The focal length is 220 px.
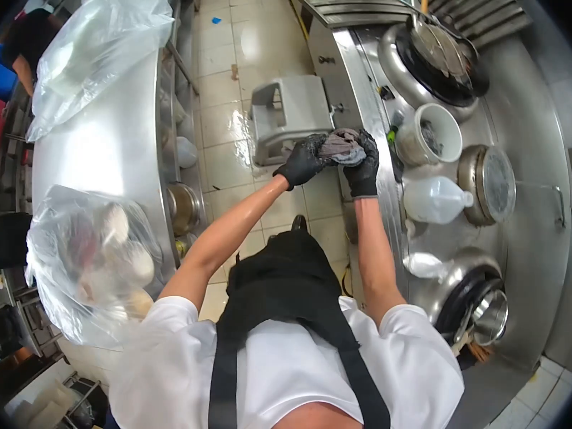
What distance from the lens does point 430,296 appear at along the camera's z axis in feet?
2.42

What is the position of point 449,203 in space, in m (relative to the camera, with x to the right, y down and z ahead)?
(0.462, -0.033, 0.492)

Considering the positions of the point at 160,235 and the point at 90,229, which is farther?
the point at 160,235

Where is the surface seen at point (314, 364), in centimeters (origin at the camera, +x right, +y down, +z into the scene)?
(3.1, 16.0, 19.4)

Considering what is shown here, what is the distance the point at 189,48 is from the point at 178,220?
142.5cm

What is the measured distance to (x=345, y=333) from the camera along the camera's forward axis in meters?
0.27

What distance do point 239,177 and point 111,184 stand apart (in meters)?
1.09

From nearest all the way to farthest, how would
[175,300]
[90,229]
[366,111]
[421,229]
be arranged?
[175,300]
[90,229]
[366,111]
[421,229]

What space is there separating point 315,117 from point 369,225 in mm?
702

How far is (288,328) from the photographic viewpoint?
0.857 feet

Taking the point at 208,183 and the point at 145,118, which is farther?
the point at 208,183

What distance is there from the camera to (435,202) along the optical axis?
54.4 centimetres

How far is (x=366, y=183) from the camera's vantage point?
0.47 meters

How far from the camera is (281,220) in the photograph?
142.8 centimetres

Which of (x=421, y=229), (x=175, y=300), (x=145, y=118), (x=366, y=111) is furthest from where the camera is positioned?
(x=421, y=229)

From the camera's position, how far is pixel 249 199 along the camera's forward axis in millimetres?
400

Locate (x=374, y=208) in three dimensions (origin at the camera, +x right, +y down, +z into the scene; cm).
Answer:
(19.8, -1.3, 46.6)

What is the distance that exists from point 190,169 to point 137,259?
854 mm

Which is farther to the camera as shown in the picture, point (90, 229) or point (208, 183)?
point (208, 183)

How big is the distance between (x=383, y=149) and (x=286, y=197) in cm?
81.4

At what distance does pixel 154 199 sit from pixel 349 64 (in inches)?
31.09

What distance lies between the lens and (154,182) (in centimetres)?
52.6

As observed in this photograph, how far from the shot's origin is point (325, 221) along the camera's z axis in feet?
4.65
